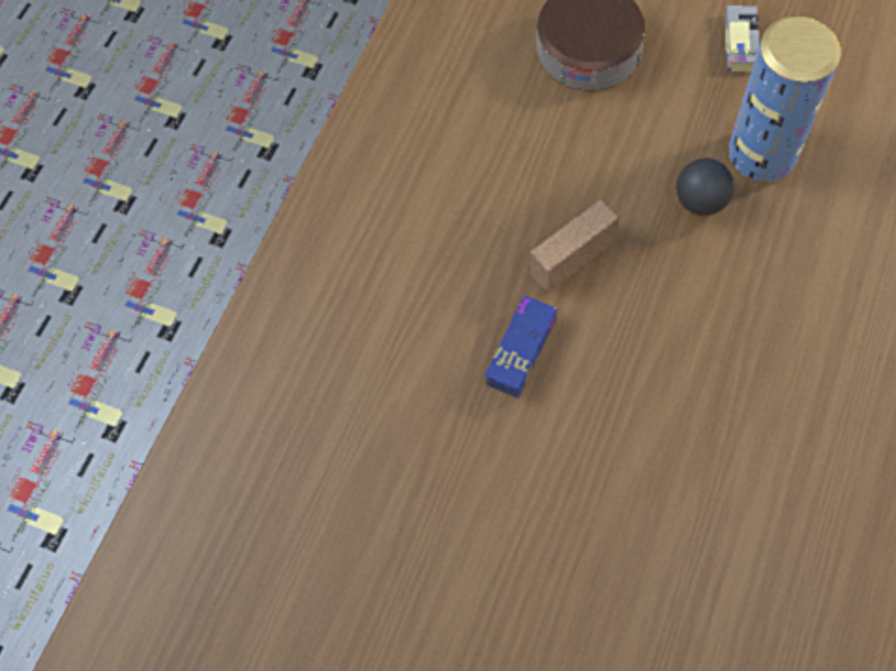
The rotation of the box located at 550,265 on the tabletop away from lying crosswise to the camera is 38 degrees.
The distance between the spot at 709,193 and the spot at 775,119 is 7 centimeters.
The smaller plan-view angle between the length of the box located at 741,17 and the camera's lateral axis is 86 degrees.
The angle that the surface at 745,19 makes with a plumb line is 90 degrees.
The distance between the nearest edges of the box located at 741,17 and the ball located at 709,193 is 10 centimeters.
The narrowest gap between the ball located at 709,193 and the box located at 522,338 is 13 centimeters.
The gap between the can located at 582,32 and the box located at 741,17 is 7 centimeters.
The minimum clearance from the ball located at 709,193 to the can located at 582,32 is 10 centimeters.
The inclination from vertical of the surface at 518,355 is 90 degrees.
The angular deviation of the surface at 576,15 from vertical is 90 degrees.
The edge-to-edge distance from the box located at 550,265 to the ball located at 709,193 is 5 centimeters.
